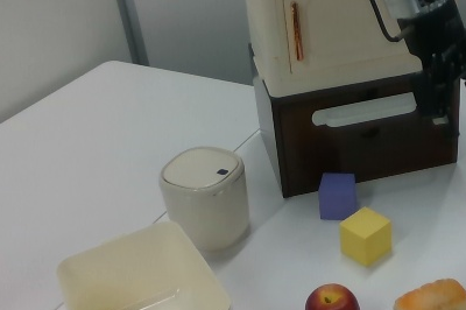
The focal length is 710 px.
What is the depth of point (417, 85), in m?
0.881
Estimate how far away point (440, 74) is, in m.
0.894
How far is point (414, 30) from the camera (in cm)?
88.1
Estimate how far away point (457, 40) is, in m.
0.881
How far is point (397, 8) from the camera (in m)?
0.869
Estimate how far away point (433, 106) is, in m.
0.879
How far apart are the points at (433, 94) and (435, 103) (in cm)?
1.0
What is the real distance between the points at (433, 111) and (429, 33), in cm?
9.6
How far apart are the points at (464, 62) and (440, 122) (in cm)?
8.8
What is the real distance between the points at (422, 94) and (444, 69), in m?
0.049
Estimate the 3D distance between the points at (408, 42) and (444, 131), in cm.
12.2
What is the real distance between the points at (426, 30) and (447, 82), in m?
0.072
